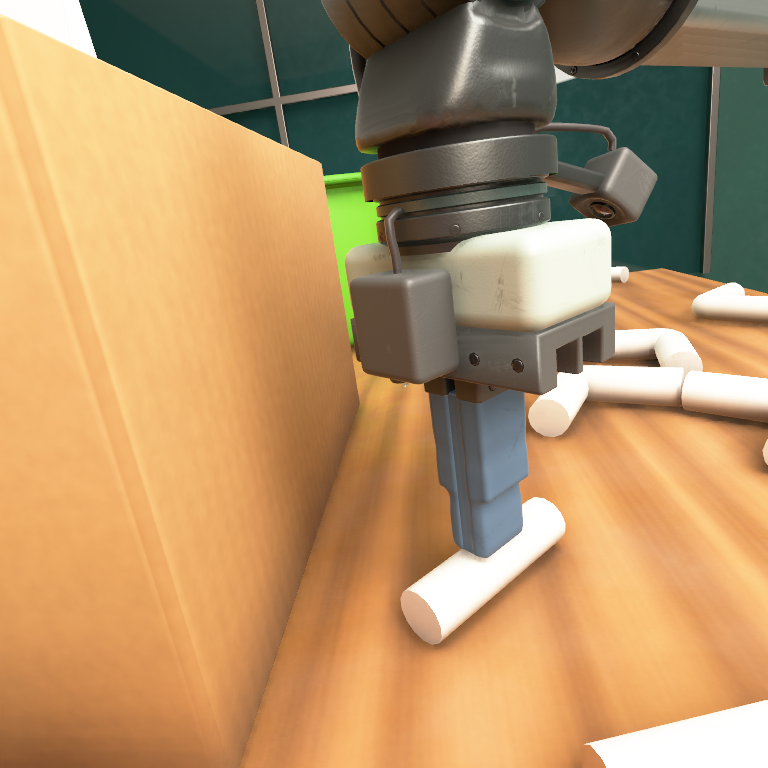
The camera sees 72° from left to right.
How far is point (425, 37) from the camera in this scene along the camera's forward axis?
0.532ft

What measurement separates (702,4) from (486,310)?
170mm

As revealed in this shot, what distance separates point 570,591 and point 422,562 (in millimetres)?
72

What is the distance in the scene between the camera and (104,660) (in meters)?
0.155

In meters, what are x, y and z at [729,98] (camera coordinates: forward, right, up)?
(2.271, 1.497, 1.237)

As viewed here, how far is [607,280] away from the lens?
17.9cm

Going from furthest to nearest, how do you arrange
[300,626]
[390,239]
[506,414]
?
1. [300,626]
2. [506,414]
3. [390,239]

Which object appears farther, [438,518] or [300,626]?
[438,518]

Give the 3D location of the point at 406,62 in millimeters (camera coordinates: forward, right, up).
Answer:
(168, 7, 103)

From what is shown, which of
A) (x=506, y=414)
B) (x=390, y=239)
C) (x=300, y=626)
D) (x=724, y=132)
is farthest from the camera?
(x=724, y=132)

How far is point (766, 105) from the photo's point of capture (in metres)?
2.269

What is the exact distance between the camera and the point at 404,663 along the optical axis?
0.687ft

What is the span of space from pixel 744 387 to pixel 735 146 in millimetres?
2592

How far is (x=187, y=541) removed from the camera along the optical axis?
0.516 feet

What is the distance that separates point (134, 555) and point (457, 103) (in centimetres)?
15.7

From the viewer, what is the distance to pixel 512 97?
16.0 cm

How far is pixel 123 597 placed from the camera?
14.7 centimetres

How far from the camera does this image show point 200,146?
198 millimetres

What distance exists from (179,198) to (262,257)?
8.2cm

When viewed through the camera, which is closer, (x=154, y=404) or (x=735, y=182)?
(x=154, y=404)

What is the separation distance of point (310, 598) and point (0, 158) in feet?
0.698

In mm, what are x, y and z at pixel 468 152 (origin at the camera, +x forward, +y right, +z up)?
(158, 25, 70)

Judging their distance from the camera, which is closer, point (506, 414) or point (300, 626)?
point (506, 414)
